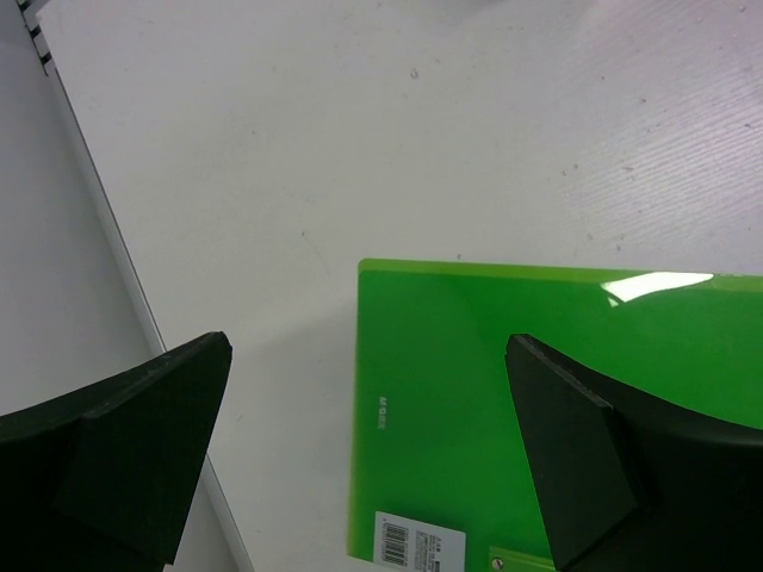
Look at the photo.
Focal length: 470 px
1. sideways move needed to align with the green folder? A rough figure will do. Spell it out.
right by two inches
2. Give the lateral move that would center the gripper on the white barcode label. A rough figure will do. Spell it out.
right by one inch
